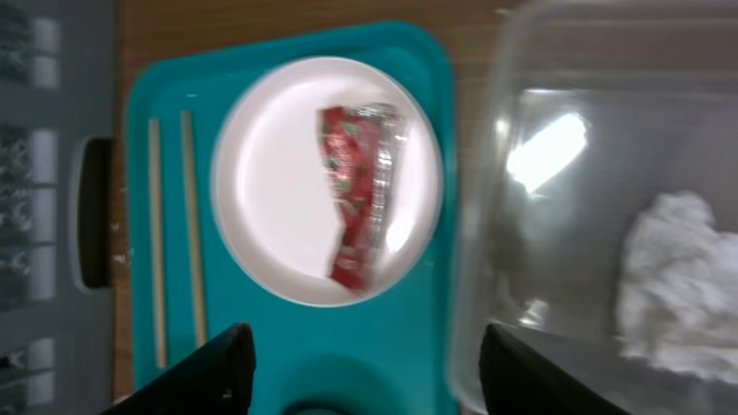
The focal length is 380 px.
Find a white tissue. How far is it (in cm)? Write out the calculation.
Position in the image: (677, 303)
Opposite edges: (677, 194), (677, 371)
Size in the image = 371 - 194 = 177 px
Actual size: about 10.2 cm
Depth = focal length * actual size / size in the image = 380 * 10.2 / 177 = 21.9 cm
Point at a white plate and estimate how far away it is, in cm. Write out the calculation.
Position in the image: (280, 226)
Opposite edges: (326, 58), (326, 306)
Size in the image = 306 - 58 = 248 px
Actual size: about 18.5 cm
Depth = focal length * actual size / size in the image = 380 * 18.5 / 248 = 28.3 cm
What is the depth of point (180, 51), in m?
0.35
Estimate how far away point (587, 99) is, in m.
0.23
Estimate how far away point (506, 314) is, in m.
0.25
